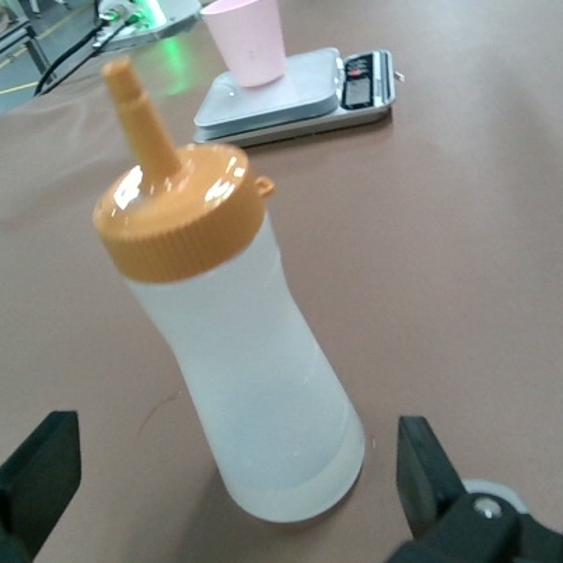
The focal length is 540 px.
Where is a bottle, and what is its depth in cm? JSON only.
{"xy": [184, 227], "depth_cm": 15.2}
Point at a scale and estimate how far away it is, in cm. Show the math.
Location: (327, 93)
Edge pixels: (196, 114), (393, 77)
Span in the image = √((393 − 196)² + (114 − 77)²) = 200 px
Actual span ≈ 20.0 cm
Distance = focal length × actual span / span in the image = 540 × 20.0 / 200 = 54.0 cm
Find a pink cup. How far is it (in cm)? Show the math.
Location: (242, 23)
Edge pixels: (220, 50), (280, 26)
Span in the image = √((280 − 220)² + (50 − 26)²) = 65 px
Actual span ≈ 6.4 cm
Distance = focal length × actual span / span in the image = 540 × 6.4 / 65 = 53.2 cm
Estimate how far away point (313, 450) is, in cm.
22.2
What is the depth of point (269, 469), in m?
0.218
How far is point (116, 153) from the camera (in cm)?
63.0
